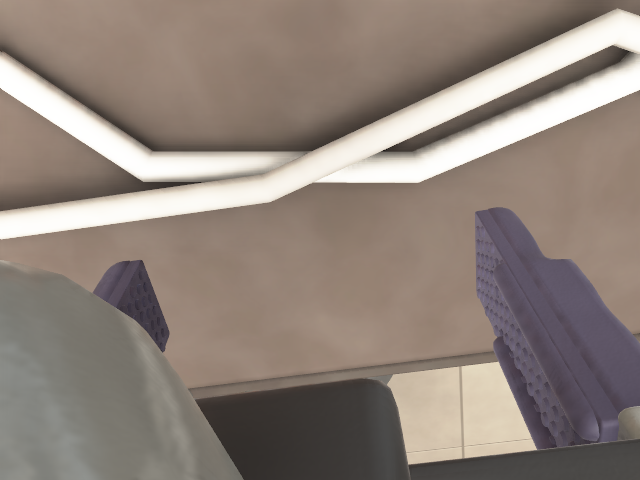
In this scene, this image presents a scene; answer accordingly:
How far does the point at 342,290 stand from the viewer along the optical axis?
31.1 cm

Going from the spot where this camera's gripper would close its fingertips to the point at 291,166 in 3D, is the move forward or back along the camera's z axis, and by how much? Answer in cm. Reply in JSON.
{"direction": "forward", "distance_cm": 8.7}

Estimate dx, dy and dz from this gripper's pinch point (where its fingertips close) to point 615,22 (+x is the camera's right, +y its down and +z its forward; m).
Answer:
(0.120, -0.097, 0.056)

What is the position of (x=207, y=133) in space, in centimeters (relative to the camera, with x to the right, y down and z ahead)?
(-5.5, -5.2, 26.3)

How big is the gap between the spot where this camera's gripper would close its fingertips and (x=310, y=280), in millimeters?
150

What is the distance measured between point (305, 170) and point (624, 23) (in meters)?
0.142

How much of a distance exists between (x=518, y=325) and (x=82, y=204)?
0.701ft

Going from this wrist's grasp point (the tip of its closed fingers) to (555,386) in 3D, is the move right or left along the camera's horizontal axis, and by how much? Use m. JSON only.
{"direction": "right", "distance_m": 0.043}

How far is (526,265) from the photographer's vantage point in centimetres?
12.0

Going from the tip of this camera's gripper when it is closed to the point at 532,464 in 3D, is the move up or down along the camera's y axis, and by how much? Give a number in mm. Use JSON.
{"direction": "down", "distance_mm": 18}

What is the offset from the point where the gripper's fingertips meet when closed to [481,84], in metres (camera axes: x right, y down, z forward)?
(0.070, -0.076, 0.068)

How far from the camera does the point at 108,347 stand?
0.030m

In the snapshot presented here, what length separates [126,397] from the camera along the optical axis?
27 millimetres

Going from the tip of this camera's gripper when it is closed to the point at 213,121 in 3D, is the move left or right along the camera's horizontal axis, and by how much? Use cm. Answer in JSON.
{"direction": "left", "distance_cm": 5.0}

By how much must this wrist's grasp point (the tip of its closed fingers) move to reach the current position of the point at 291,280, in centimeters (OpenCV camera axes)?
(-1.4, 1.3, 14.9)

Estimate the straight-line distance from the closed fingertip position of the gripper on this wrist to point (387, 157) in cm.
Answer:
11.7

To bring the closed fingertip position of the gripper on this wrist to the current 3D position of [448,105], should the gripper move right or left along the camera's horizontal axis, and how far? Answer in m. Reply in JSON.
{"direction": "right", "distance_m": 0.057}

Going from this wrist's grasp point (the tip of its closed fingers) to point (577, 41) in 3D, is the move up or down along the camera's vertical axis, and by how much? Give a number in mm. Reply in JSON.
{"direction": "up", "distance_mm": 91}

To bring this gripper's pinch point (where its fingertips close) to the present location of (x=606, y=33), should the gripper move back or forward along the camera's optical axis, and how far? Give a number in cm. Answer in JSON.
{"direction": "forward", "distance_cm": 5.7}

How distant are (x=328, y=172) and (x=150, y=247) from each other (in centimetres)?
11.5
